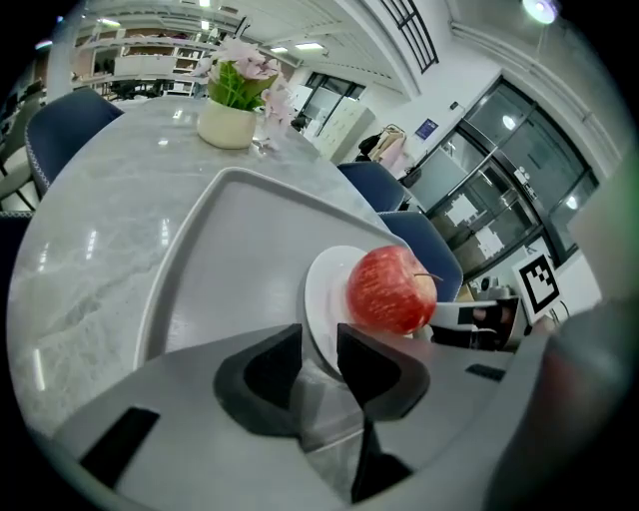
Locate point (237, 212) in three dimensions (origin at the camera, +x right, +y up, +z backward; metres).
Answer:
(-0.084, 0.042, -0.142)

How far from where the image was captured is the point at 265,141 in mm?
297

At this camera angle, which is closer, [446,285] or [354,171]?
[446,285]

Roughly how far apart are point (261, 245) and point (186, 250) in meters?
0.06

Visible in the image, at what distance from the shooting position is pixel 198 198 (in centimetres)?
13.5

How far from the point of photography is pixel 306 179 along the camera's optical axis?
31.1 cm

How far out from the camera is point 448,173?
7.617 feet

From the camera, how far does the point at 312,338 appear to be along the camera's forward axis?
0.11 m

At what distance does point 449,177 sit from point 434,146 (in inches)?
27.86

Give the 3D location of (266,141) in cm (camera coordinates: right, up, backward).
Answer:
(-12.4, 26.6, -29.9)

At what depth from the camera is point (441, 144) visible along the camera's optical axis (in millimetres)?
2227

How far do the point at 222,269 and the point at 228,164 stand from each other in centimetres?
19.5

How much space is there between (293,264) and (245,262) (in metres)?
0.04

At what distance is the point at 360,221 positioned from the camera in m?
0.27

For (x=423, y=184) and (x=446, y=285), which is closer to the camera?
(x=446, y=285)

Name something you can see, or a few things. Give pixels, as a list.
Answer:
- apple (392, 290)

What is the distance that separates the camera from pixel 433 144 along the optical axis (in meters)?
2.18

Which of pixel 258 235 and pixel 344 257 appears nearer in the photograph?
pixel 258 235
